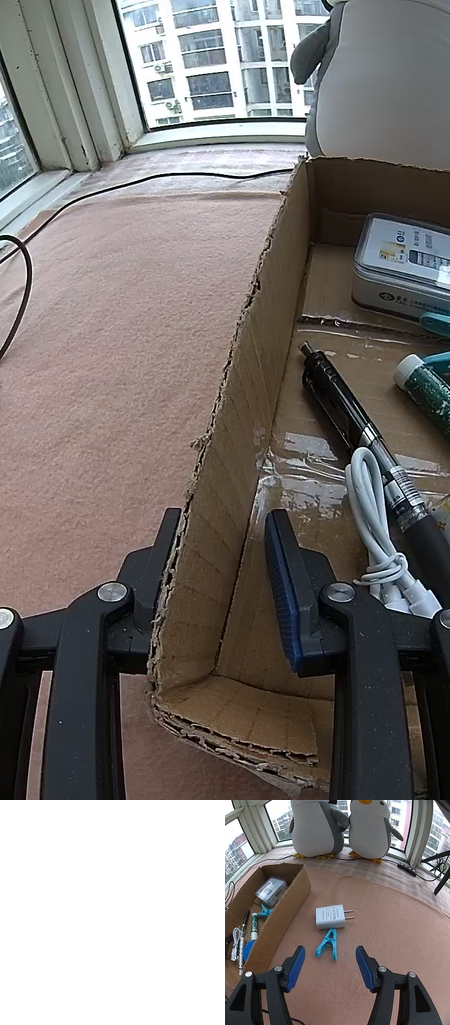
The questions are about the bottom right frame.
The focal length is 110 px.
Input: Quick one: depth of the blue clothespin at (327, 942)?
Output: It's 16.2 centimeters away.
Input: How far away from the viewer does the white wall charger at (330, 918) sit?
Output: The depth is 17.0 centimeters.
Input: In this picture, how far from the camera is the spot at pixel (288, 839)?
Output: It's roughly 43.4 centimeters from the lens.
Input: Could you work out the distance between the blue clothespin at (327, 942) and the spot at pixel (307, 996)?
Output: Roughly 9.6 centimeters in a straight line.
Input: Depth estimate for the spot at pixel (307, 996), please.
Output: I'd say 12.5 centimeters.
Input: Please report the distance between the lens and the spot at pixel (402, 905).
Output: I'd say 20.2 centimeters.
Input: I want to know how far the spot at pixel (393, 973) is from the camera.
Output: Roughly 6.7 centimeters.
